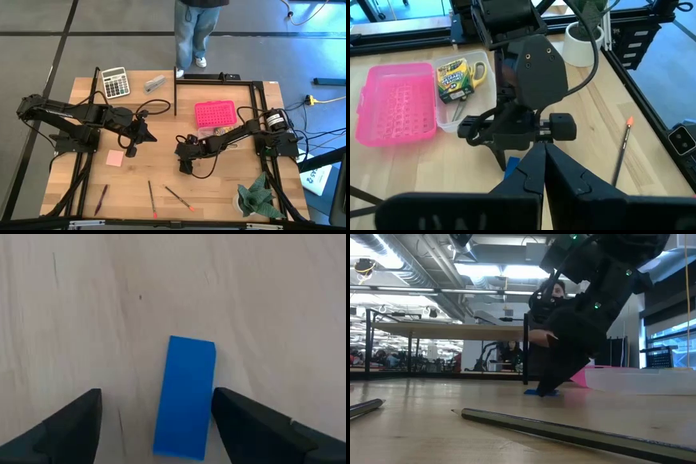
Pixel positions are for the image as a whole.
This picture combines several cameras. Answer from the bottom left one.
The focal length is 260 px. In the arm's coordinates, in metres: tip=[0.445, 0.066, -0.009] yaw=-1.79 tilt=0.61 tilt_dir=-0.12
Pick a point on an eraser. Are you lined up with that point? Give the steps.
Eraser: at (184, 397)
Going straight down, the gripper lands at: (163, 402)
Gap right in the picture ≈ 0.009 m
Gap up in the picture ≈ 0.001 m
Picture right, in the arm's axes = (cos(yaw), sin(yaw)) = (cos(-1.79), sin(-1.79)) = (-0.217, -0.976)
Picture up, in the arm's axes = (-sin(yaw), cos(yaw)) = (0.976, -0.217)
Move = gap right × picture right + gap up × picture up = 0.009 × (-0.217, -0.976) + 0.001 × (0.976, -0.217) = (-0.001, -0.009) m
Goal = tip + move = (0.445, 0.066) + (-0.001, -0.009) = (0.444, 0.057) m
Distance to move = √((-0.001)² + (-0.009)²) = 0.009 m
Lined up (within 0.02 m)? 0.009 < 0.02, so yes
